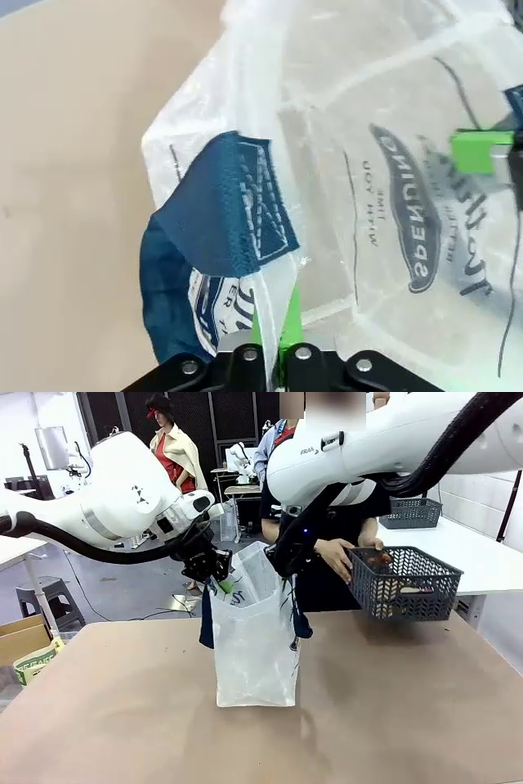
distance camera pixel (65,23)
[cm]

34.3 cm

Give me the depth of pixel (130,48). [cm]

36.3 cm

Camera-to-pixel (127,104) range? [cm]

36.2 cm

